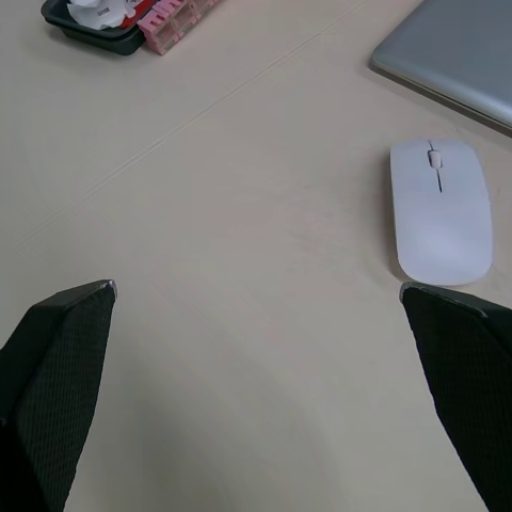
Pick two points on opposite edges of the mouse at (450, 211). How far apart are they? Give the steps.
True size ≈ 5.7 cm
Edges: (394, 215), (491, 209)
Size in pixels = √((491 − 394)² + (215 − 209)²) = 97 px
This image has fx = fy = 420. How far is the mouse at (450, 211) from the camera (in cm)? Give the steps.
Distance from the camera = focal length × true size ÷ size in pixels = 420 × 5.7 ÷ 97 = 24.7 cm
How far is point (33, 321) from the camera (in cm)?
7.3
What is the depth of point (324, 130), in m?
0.333
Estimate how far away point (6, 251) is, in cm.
34.9
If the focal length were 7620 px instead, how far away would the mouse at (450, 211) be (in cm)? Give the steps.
Distance from the camera = focal length × true size ÷ size in pixels = 7620 × 5.7 ÷ 97 = 447.8 cm
